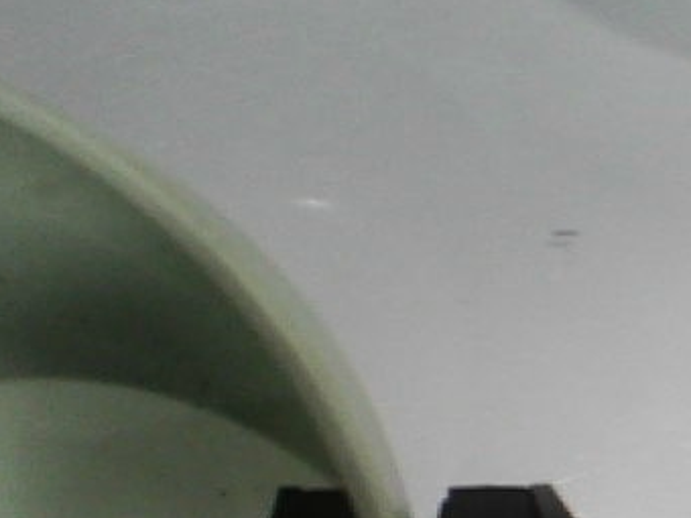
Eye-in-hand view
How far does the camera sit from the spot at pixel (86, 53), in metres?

About 0.236 m.

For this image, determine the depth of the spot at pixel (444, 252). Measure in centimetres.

About 22.5 cm.

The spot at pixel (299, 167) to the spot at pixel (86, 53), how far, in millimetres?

About 56 mm.

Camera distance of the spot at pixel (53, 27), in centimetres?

About 23.7 cm.

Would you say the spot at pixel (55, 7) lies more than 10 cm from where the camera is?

Yes.

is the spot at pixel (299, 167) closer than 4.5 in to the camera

No.

